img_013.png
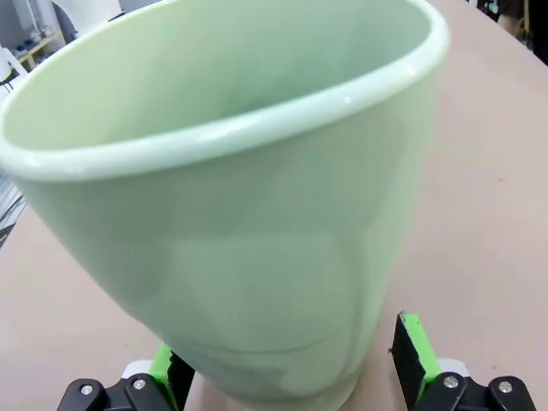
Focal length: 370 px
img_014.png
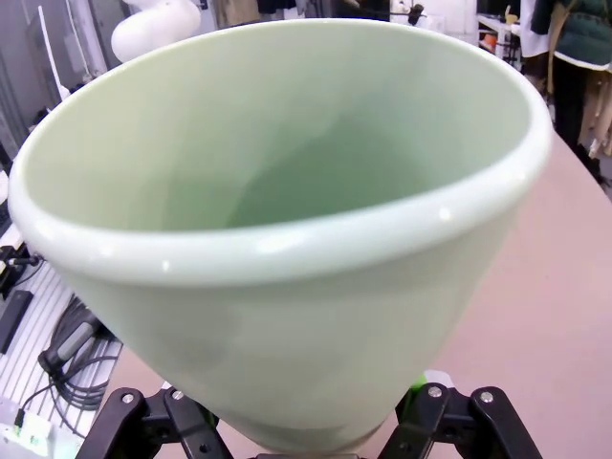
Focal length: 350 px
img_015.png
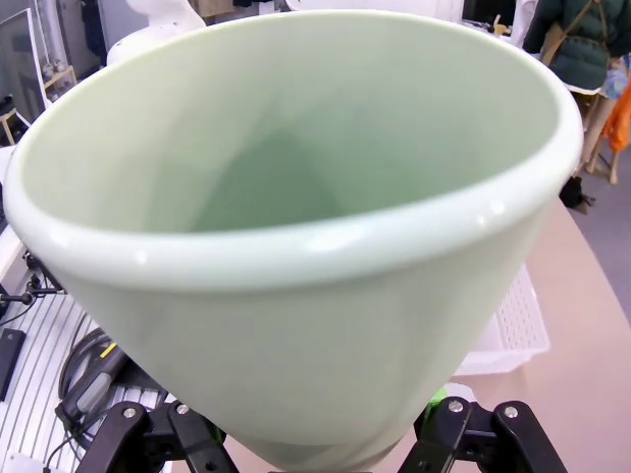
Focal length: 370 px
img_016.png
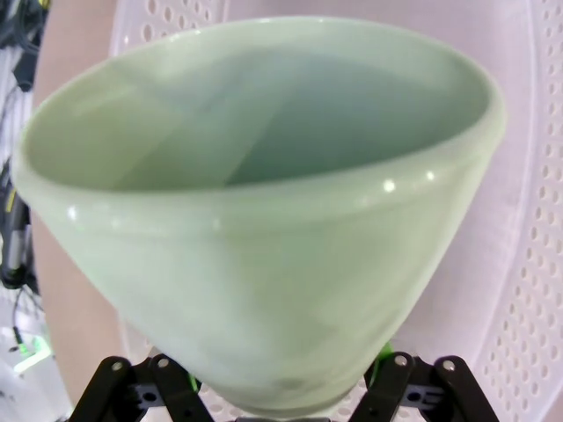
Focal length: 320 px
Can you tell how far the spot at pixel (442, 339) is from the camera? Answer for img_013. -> The spot at pixel (442, 339) sits about 17 cm away.
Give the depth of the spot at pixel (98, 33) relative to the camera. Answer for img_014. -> Close to 324 cm.
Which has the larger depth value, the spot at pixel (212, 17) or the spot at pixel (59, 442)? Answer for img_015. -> the spot at pixel (212, 17)
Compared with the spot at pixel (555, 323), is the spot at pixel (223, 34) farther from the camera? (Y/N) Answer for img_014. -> N.
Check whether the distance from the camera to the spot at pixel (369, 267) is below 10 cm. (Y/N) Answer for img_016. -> Y.
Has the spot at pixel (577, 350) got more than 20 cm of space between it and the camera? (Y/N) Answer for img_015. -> Y.
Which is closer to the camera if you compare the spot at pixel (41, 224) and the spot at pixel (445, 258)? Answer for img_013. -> The spot at pixel (445, 258) is closer.
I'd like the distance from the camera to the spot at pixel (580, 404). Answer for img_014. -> 20 cm, roughly.
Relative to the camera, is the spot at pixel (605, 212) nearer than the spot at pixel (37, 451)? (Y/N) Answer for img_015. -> N.
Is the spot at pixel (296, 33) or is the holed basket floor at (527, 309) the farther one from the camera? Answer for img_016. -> That's the holed basket floor at (527, 309).
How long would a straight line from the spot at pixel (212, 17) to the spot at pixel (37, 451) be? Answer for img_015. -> Around 381 cm, point to point.
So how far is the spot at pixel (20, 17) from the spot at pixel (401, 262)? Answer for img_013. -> I'd say 348 cm.
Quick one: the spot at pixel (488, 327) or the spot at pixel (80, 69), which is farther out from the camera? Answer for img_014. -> I think the spot at pixel (80, 69).
